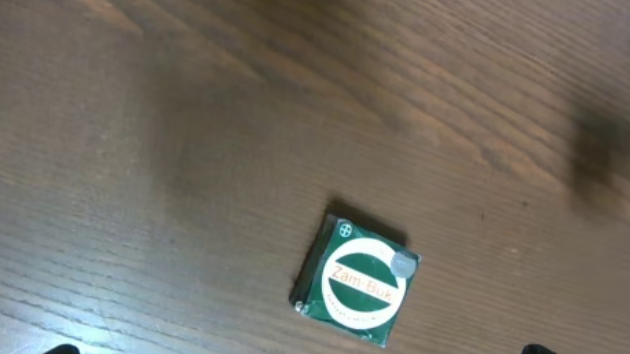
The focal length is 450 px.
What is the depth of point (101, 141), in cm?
25.0
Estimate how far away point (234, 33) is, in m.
0.272
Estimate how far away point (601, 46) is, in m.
0.358
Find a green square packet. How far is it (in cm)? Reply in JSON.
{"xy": [361, 267], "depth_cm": 27.0}
